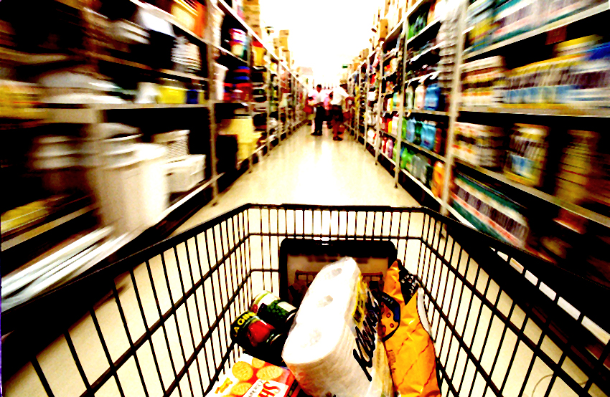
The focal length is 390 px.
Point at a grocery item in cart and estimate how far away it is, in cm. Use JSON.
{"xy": [257, 337], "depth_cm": 72.1}
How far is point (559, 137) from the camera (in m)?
0.92
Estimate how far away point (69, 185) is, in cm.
96.3
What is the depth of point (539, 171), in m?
0.96
